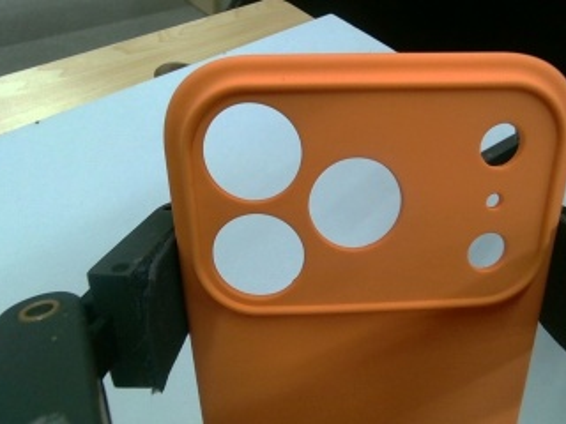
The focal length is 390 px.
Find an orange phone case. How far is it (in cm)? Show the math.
Location: (390, 340)
Endpoints: (177, 238), (552, 238)
Size in pixels = 552 − 177 = 375 px
Real size ≈ 7.6 cm
Depth = focal length × real size / size in pixels = 390 × 7.6 / 375 = 7.9 cm
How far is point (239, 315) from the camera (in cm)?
8.0
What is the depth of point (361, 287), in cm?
8.0
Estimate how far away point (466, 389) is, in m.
0.090
